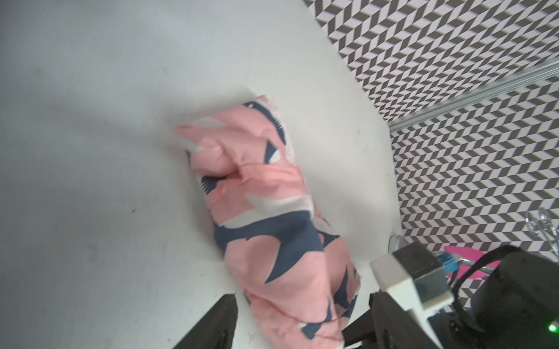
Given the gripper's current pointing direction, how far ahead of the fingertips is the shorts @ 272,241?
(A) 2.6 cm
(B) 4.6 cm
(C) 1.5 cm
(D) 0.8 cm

B

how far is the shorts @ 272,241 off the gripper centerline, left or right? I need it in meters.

Left 0.012 m

